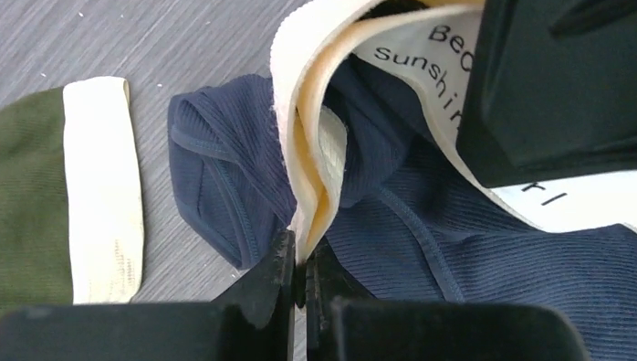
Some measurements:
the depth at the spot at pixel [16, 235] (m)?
Approximately 0.173 m.
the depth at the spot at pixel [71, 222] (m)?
Approximately 0.188 m.
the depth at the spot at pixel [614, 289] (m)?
Approximately 0.169 m.
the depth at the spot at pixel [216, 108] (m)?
Approximately 0.167 m.
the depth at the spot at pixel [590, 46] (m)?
Approximately 0.054 m.
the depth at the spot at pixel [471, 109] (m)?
Approximately 0.073 m.
